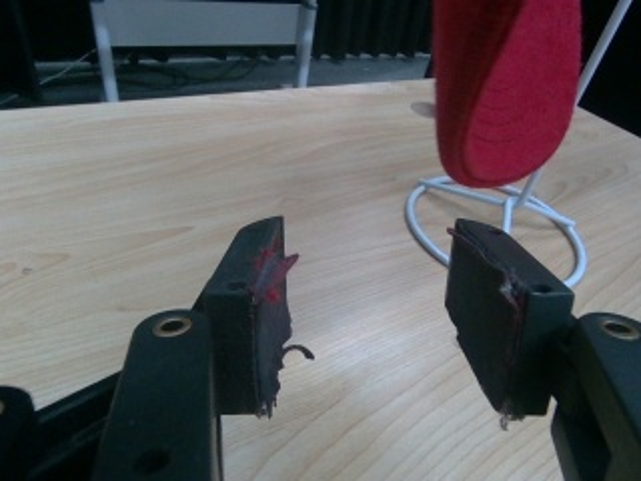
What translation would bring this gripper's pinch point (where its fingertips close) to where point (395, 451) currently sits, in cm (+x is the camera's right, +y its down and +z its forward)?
(2.1, 9.1, 7.8)

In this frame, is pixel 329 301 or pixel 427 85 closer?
pixel 329 301

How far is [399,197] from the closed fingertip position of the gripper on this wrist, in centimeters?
24.5

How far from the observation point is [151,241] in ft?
0.879

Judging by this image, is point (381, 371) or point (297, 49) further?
point (297, 49)

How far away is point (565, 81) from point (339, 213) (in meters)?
0.196

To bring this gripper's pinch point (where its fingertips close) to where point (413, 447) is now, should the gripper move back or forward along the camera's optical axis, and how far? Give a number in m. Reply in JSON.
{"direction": "forward", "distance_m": 0.081}

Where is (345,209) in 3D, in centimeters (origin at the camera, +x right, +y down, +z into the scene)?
(1.9, -2.3, 32.4)

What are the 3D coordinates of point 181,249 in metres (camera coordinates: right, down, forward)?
(-0.085, 0.006, 0.267)

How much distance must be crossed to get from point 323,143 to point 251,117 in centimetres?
7.7

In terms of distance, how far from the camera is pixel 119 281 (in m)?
0.241

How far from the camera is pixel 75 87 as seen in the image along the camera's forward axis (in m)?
1.688

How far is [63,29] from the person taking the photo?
173.0cm

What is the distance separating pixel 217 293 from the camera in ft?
0.243

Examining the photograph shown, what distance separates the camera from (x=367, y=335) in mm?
237

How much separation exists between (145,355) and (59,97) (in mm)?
1891

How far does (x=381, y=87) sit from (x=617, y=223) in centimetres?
30.3

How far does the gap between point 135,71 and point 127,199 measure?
1.875m

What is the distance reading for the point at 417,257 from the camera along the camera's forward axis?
0.294 meters

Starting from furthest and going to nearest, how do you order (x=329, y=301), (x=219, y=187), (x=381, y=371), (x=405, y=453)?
(x=219, y=187) > (x=329, y=301) > (x=381, y=371) > (x=405, y=453)

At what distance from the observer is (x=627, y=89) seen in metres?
0.971

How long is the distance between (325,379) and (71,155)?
0.838ft

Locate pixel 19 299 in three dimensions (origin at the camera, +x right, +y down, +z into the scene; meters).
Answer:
(-0.153, 0.030, 0.222)

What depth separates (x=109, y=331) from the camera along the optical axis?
0.708 ft

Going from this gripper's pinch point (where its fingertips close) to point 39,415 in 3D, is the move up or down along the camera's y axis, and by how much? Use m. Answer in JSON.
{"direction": "down", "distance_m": 0.022}

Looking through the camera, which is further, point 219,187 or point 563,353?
point 219,187

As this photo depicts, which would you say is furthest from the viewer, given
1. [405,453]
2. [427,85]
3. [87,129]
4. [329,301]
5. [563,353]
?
[427,85]
